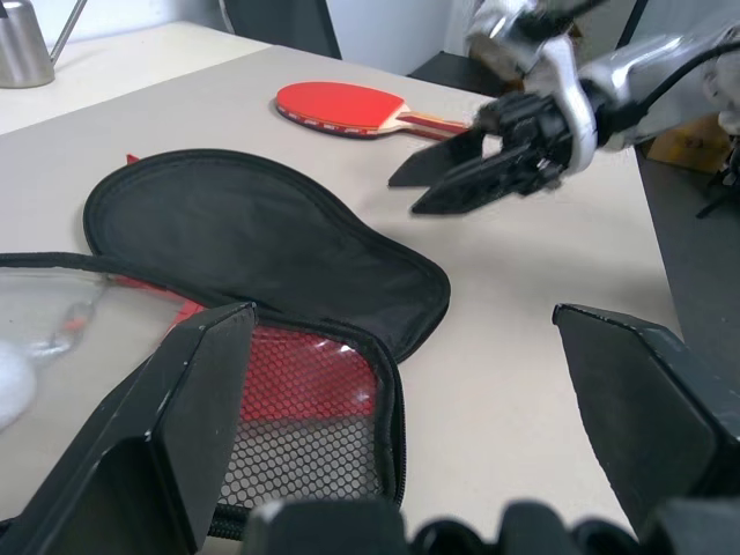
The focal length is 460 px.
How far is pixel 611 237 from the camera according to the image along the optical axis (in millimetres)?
404

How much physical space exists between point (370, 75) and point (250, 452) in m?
0.675

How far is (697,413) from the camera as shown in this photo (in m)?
0.061

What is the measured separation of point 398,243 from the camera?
332mm

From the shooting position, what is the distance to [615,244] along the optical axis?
0.396 m

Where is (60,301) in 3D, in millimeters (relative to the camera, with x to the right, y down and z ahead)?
(-185, 13, 266)

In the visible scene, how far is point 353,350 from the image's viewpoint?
0.237 meters

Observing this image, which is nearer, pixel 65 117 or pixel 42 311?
pixel 42 311

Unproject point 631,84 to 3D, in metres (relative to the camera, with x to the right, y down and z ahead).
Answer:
(0.168, -0.125, 0.288)

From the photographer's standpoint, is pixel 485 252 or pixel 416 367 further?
pixel 485 252

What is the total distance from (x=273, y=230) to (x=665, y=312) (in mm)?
295

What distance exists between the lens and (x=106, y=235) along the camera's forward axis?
12.00 inches

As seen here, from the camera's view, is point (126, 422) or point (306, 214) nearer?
point (126, 422)

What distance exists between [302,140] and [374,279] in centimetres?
25.3

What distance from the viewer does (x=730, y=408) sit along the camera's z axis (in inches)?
2.37

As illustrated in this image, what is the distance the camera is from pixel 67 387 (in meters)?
0.222

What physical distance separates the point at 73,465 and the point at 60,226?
331 millimetres
